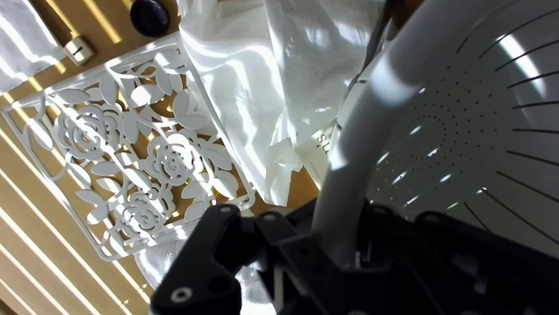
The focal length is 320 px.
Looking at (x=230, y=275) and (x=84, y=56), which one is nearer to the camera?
(x=230, y=275)

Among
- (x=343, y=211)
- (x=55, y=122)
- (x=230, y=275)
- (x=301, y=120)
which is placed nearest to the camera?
(x=230, y=275)

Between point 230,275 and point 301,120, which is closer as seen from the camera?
point 230,275

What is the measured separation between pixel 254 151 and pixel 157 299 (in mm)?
197

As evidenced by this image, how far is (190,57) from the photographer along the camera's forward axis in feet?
0.812

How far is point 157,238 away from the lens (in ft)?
1.019

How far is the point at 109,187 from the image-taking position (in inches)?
11.21

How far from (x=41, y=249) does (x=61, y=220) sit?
0.042 metres

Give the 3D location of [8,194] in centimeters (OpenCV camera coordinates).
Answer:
(-26.6, 3.4, 31.2)

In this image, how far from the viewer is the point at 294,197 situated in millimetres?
314

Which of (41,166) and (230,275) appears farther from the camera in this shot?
(41,166)

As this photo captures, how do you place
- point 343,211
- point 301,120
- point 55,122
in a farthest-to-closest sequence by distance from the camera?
1. point 55,122
2. point 301,120
3. point 343,211

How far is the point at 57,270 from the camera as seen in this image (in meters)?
0.336

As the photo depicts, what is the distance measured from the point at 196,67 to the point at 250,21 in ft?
0.193

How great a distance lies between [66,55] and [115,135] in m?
0.085

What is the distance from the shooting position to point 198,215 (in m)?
0.305

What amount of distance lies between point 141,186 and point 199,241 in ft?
0.688

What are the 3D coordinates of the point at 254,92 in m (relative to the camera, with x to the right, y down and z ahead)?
(-0.022, -0.056, 0.268)

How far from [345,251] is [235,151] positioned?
0.176 metres

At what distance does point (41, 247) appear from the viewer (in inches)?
12.93

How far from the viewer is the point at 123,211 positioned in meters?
0.294

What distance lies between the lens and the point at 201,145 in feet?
0.918

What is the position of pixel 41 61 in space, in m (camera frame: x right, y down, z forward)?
(-0.207, -0.084, 0.278)
